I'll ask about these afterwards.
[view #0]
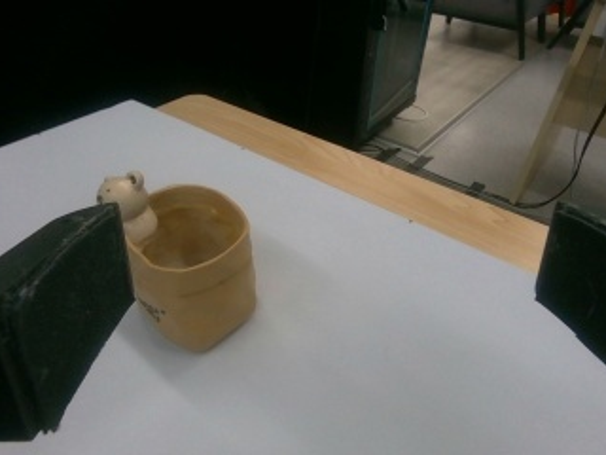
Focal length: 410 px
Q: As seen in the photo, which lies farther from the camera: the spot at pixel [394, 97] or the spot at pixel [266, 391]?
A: the spot at pixel [394, 97]
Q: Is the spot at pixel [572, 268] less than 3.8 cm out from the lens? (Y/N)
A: N
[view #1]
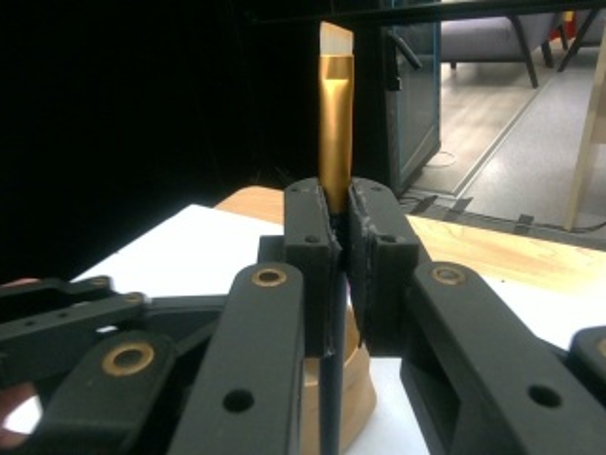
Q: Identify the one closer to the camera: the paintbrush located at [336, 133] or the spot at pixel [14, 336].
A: the paintbrush located at [336, 133]
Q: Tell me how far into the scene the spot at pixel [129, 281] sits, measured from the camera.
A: 43.7 cm
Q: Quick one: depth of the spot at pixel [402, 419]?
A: 25.9 cm
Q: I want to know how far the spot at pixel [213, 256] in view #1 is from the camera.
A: 45.1 cm
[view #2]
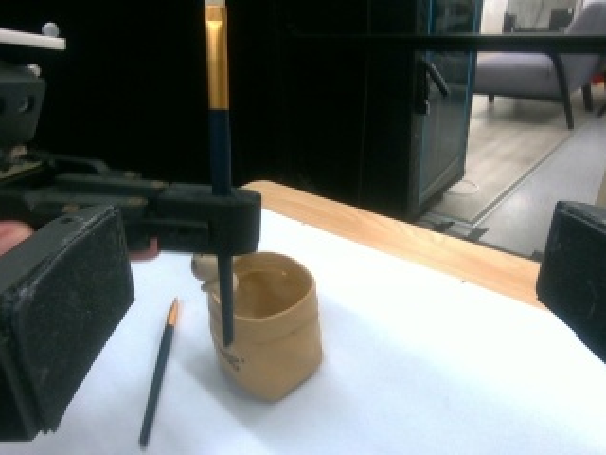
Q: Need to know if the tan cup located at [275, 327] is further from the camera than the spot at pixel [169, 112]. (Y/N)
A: N
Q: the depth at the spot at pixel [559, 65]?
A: 276.8 cm
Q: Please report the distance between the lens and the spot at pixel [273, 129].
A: 154.8 cm
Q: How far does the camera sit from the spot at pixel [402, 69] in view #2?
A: 138.8 cm
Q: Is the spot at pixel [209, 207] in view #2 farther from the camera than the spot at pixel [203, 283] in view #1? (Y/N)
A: N
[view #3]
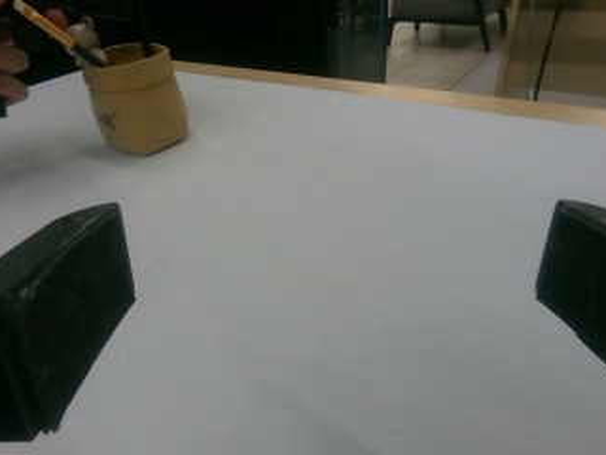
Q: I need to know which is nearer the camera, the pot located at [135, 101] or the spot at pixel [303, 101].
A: the pot located at [135, 101]
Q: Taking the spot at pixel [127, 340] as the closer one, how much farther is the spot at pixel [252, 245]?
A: 5.0 cm
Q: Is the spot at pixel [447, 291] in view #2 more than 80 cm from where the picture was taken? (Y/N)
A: N
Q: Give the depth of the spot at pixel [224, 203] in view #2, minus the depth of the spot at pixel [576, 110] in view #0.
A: -110.6 cm
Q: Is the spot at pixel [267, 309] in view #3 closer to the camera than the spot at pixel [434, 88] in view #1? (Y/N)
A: Y
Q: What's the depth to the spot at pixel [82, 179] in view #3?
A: 33.7 cm
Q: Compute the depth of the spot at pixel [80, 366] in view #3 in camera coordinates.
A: 7.1 cm
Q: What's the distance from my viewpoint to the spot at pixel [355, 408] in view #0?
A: 23.4 cm
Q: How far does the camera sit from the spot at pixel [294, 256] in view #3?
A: 23.5 cm
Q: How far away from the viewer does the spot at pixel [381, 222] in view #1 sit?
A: 8.6 cm
